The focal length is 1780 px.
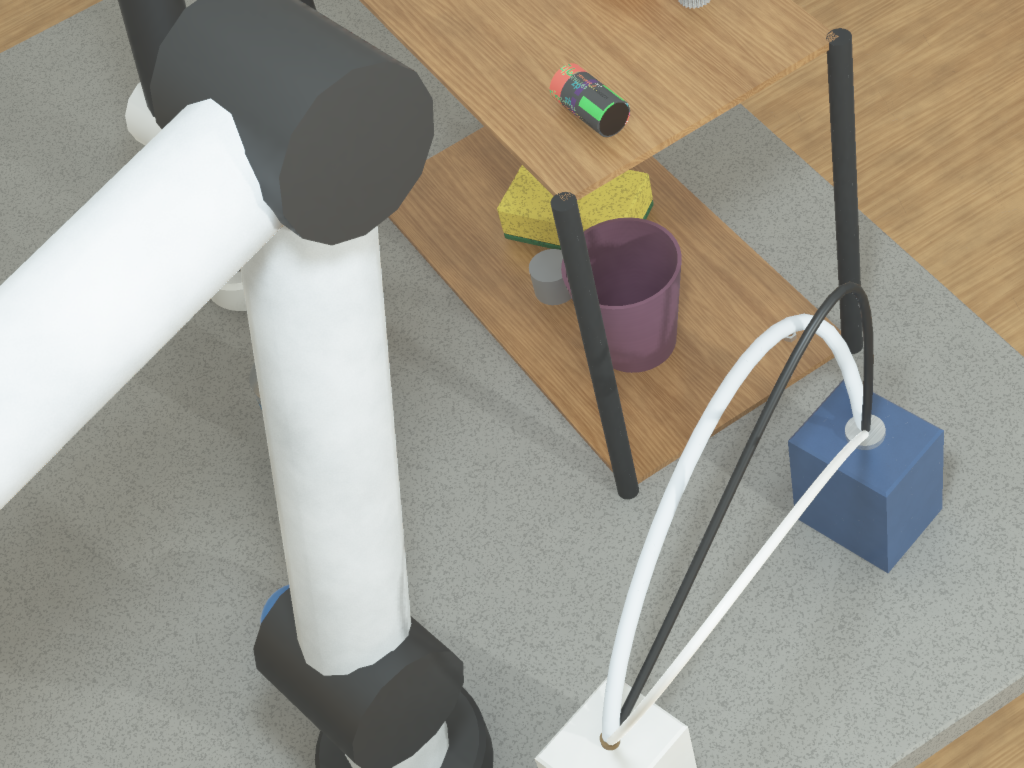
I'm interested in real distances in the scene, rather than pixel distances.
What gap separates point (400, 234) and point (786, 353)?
36.4 centimetres

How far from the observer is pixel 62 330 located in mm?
760

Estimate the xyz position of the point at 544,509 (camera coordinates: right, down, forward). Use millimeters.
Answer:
(24, 94, 1338)

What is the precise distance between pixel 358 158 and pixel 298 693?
413 millimetres

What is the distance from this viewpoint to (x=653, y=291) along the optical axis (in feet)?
4.62

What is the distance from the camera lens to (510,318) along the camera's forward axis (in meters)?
1.45

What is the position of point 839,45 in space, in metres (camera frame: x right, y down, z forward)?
(0.208, -0.215, 1.128)

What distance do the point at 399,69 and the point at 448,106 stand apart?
0.84 meters

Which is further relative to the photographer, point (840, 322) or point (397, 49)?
point (397, 49)

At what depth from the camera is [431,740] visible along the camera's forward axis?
1.16 meters

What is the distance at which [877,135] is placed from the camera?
272.5cm

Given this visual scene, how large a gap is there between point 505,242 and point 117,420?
1.166 ft

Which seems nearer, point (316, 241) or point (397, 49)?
point (316, 241)

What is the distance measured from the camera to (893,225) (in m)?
2.61

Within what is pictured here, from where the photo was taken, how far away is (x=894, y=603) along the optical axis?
123.8 cm

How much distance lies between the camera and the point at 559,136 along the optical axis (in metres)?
1.12

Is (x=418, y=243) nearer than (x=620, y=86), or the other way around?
(x=620, y=86)
